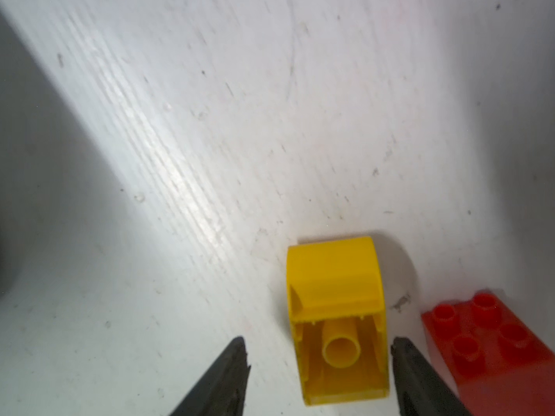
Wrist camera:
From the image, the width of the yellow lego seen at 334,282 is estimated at 3.2 cm.
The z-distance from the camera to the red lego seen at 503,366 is 8.3 cm.
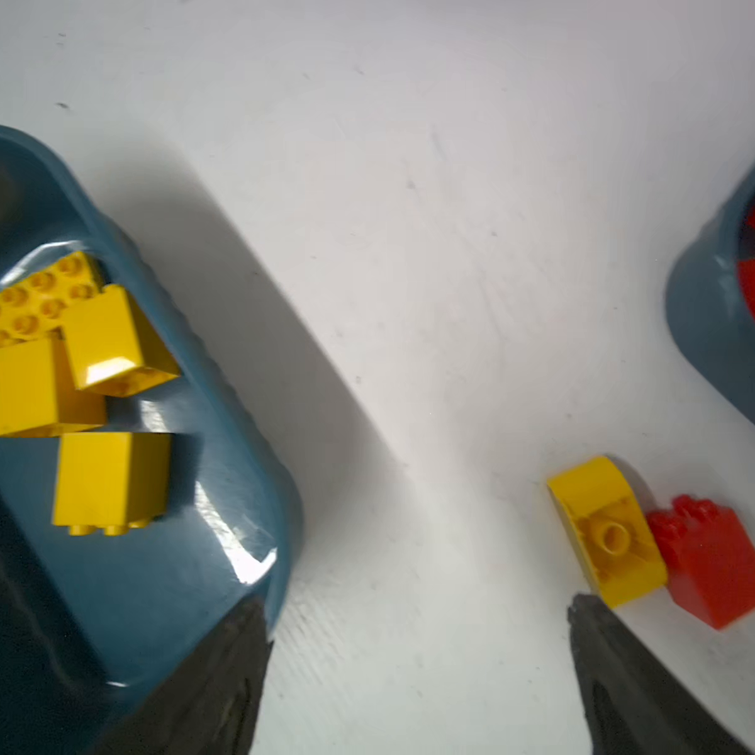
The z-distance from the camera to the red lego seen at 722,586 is 18.2 cm.
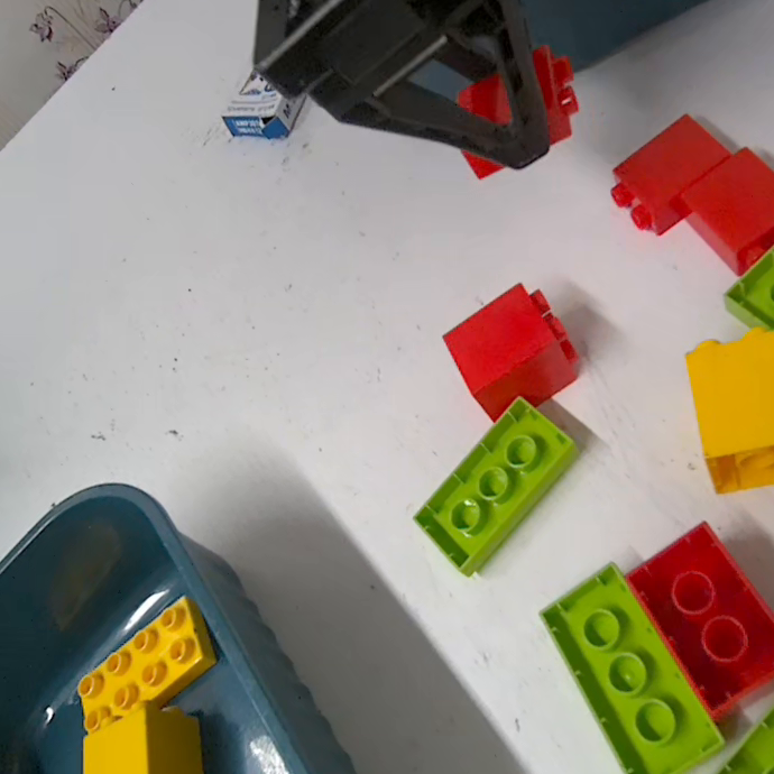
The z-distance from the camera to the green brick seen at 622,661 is 25.4 cm.
